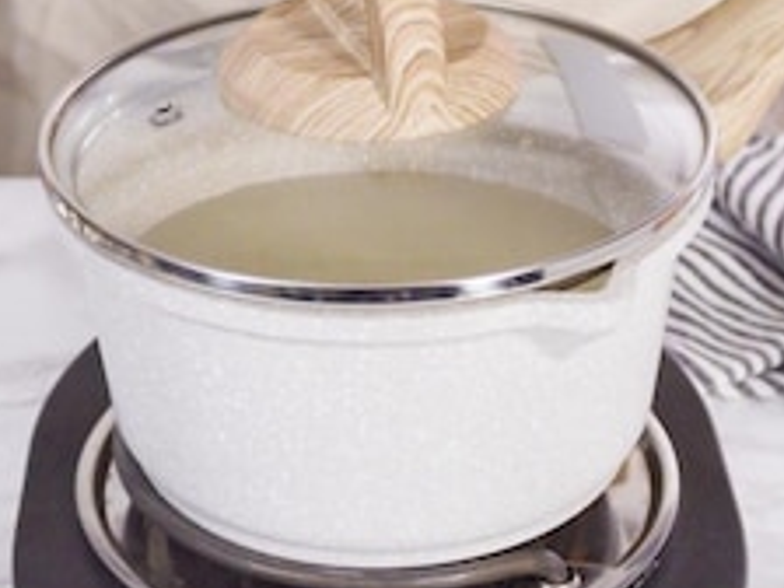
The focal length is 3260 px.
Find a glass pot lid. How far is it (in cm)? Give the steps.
Location: (379, 141)
Opposite edges: (43, 141), (708, 134)
Apparent span = √((708 - 43)² + (141 - 134)²) = 665 px
True span ≈ 18.5 cm
Distance = focal length · true span / apparent span = 3260 · 18.5 / 665 = 90.7 cm
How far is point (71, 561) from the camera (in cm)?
90.7
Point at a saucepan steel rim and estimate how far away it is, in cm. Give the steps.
Location: (393, 292)
Opposite edges: (50, 201), (708, 187)
Apparent span = √((708 - 50)² + (201 - 187)²) = 658 px
True span ≈ 16.9 cm
Distance = focal length · true span / apparent span = 3260 · 16.9 / 658 = 83.7 cm
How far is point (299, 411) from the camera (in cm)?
84.2
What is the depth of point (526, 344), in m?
0.83
